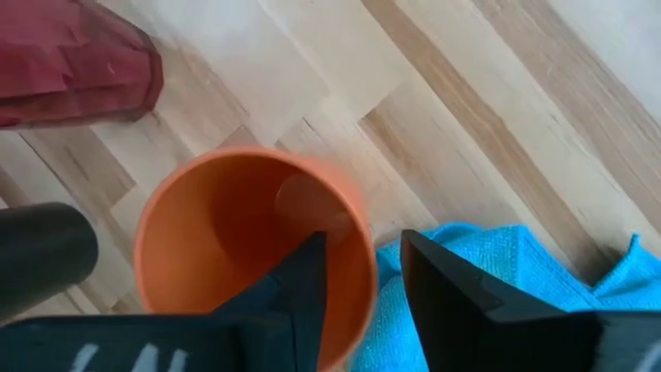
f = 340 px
[request] What is the forward (approach-axis) distance from the jaw tips to the orange cup seen at (x=248, y=238)? I need it in millimetres. Roughly is fine.
[reply] approx. 59 mm
[request] Along the line the hand is pointing, how far ahead of the fingertips does the light blue cloth seen at (x=488, y=254) lie? I need it in millimetres. Roughly is fine.
[reply] approx. 54 mm
[request] Is the light blue cloth seen at (x=488, y=254) to the gripper's left or to its right?
[reply] right
[request] Please report the left/right offset of the orange cup seen at (x=248, y=238) from the gripper. I need it in millimetres. Roughly is fine.
[reply] 57 mm left
[request] What up/down adjustment of the end effector, in its own frame, centers it on the light blue cloth seen at (x=488, y=254)? I need it in millimetres. Roughly is fine.
[reply] 38 mm down
